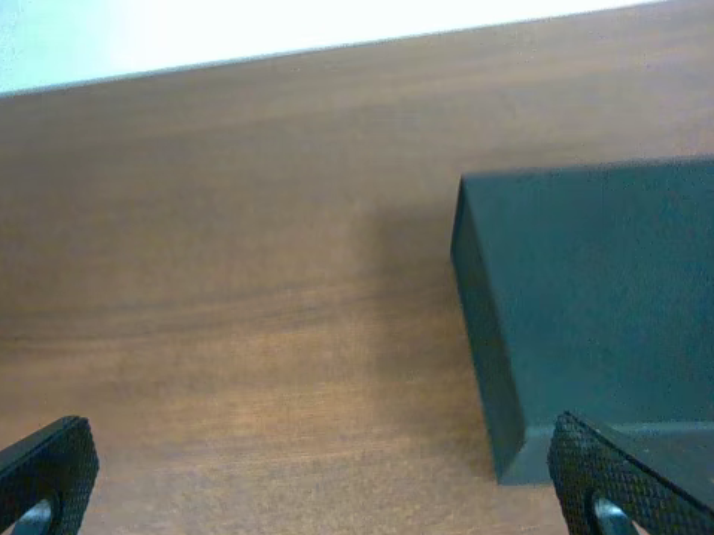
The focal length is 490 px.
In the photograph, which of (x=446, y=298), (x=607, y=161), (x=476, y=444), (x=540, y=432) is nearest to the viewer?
(x=540, y=432)

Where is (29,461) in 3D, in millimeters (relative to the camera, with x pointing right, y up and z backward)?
(-51, -30, -71)

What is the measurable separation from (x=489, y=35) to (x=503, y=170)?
257 millimetres

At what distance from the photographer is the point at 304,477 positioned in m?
0.301

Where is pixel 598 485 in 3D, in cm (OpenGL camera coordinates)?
(4.0, -3.6, -8.3)

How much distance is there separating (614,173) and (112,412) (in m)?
0.381

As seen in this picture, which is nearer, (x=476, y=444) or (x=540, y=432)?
(x=540, y=432)

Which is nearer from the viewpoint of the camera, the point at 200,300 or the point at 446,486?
the point at 446,486

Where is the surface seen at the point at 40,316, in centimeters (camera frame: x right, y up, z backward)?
(-26.4, -4.1, -38.5)

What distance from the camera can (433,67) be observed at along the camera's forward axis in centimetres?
58.0

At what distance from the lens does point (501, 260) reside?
0.952 ft

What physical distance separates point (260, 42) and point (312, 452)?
53.0 centimetres

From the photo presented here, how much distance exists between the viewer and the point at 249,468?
305 millimetres

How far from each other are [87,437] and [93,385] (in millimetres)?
298

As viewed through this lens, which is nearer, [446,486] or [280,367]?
[446,486]

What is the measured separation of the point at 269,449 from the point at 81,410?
0.143 meters

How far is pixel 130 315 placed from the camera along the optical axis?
0.382 meters

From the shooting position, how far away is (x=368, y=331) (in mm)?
363

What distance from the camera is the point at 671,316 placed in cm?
26.2

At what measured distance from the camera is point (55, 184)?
49.0 cm

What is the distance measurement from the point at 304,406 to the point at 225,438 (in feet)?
0.186

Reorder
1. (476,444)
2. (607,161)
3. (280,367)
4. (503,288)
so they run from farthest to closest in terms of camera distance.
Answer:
(607,161), (280,367), (476,444), (503,288)

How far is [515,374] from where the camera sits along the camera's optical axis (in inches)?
9.62
